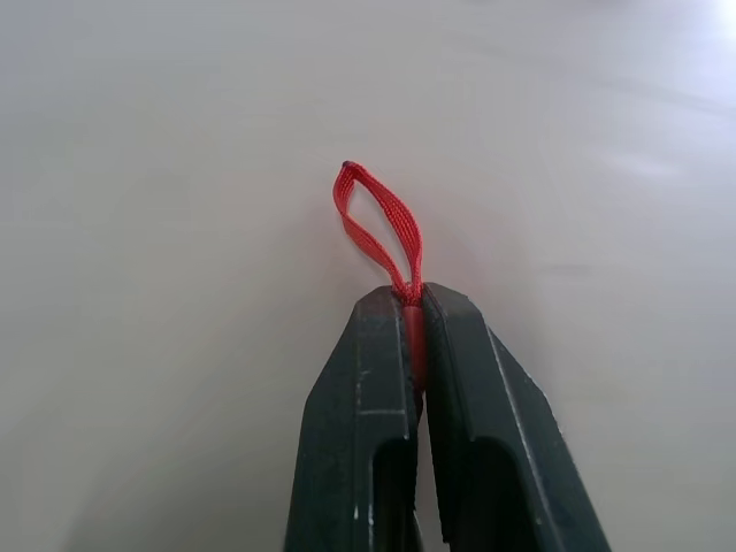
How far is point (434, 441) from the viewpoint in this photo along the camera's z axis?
75 mm

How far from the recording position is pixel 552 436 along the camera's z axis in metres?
0.061

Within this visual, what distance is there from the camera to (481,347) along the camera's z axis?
0.231 feet

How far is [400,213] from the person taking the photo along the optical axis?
10.6cm

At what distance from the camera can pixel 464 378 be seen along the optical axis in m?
0.065

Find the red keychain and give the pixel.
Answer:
(382, 231)

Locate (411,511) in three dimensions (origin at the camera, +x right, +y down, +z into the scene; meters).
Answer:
(0.006, 0.034, 0.066)

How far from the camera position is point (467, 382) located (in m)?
0.065

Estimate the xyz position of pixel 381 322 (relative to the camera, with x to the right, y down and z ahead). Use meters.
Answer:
(0.002, 0.008, 0.076)

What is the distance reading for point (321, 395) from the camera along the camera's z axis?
6.6cm

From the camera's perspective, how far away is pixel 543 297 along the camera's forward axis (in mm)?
112
